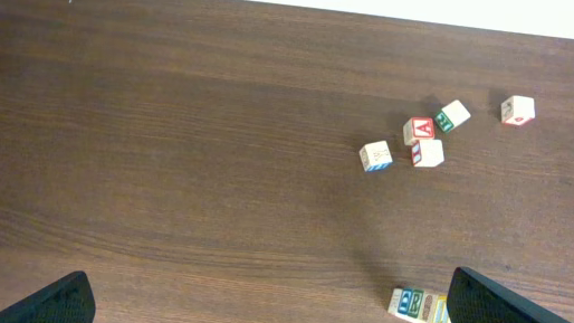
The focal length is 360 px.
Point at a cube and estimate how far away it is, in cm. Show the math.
Pixel: (519, 105)
Edge pixels: (517, 96), (517, 125)
Span in pixels = 125 - 96 = 29 px
Physical span: about 4.2 cm
Distance = focal length * physical span / span in pixels = 360 * 4.2 / 29 = 52.1 cm
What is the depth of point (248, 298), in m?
0.45
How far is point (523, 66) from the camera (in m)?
0.57
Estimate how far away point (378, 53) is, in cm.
56.7
